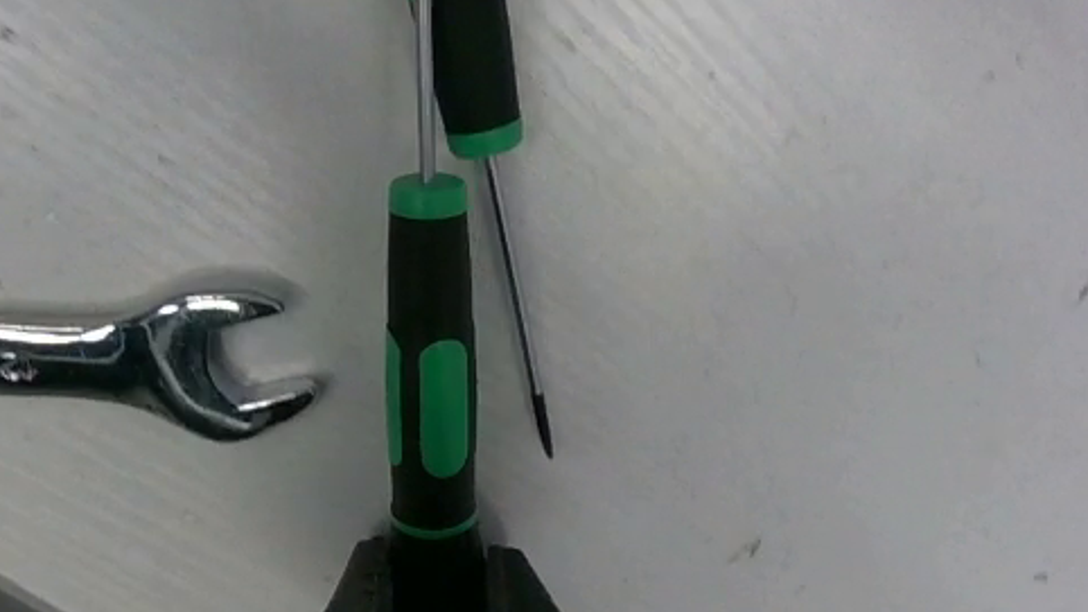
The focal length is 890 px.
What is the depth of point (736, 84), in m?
0.116
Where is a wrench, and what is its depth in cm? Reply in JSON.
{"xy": [150, 355], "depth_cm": 12.7}
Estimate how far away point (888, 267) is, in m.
0.130
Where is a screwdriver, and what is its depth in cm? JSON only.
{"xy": [434, 556], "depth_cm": 13.3}
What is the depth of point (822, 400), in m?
0.141
